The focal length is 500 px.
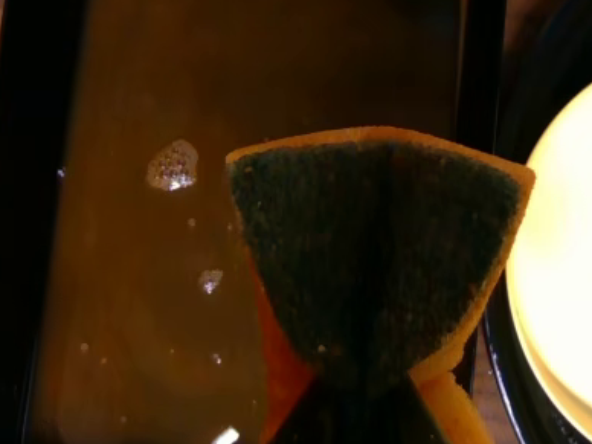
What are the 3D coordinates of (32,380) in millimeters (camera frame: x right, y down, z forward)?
(-112, 68, 229)

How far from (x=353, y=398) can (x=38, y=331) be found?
194mm

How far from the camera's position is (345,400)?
0.08m

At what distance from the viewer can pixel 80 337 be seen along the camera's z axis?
228mm

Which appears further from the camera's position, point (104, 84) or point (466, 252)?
point (104, 84)

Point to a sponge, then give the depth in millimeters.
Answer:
[380, 246], 81 millimeters

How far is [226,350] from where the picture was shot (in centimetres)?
22.3

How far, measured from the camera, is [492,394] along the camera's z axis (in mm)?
207

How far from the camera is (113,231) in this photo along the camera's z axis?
228 mm

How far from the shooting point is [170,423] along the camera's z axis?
0.22 m

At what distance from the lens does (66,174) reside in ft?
0.76

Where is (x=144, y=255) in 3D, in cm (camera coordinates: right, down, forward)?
(-6.5, 1.5, 22.7)

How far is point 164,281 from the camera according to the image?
226 millimetres

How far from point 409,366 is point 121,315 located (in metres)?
0.18

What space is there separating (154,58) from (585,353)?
0.23 meters

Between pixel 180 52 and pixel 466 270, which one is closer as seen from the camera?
pixel 466 270

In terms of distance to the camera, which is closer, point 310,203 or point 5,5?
point 310,203
